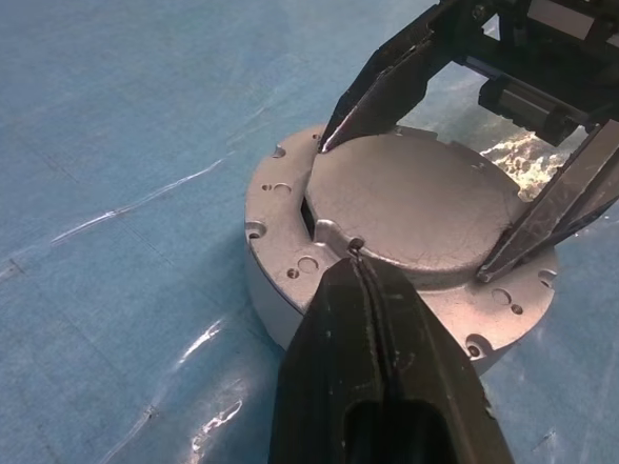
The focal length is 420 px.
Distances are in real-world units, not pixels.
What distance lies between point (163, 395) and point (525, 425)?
10.2 centimetres

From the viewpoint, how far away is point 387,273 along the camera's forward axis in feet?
0.280

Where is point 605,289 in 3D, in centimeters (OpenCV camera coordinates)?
(10.8, 2.1, 14.9)

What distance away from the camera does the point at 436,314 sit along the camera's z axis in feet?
0.336

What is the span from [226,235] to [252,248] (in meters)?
0.040

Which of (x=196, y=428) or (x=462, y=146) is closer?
(x=196, y=428)

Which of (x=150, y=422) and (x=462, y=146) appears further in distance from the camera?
(x=462, y=146)

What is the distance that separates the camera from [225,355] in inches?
4.81

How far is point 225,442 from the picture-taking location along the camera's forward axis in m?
0.109

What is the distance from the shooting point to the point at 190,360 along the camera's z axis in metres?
0.121

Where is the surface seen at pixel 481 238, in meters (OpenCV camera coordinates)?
(0.047, 0.002, 0.112)

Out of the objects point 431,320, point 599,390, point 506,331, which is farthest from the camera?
point 599,390

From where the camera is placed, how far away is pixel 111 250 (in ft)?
0.465

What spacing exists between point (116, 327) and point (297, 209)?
2.56 inches

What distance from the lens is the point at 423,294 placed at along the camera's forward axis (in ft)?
0.346

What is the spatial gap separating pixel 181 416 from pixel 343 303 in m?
0.065

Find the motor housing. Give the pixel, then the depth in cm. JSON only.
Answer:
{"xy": [274, 298], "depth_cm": 10.9}

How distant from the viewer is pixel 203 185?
16.5 cm
